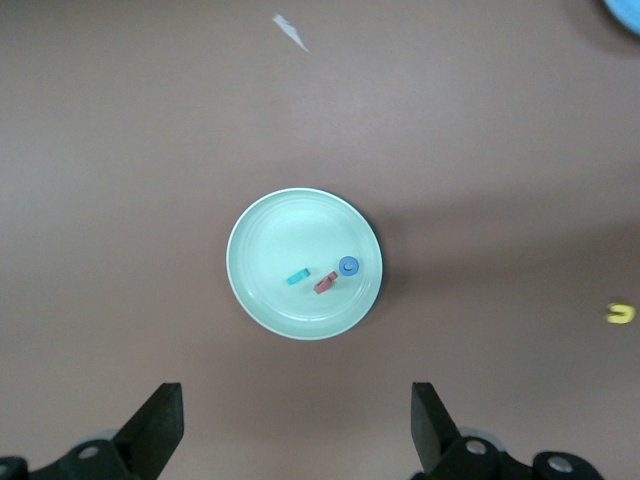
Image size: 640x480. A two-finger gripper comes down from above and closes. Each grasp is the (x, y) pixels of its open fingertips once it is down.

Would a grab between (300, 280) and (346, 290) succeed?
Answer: Yes

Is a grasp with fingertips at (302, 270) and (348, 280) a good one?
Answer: No

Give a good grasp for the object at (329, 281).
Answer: [[317, 271], [336, 293]]

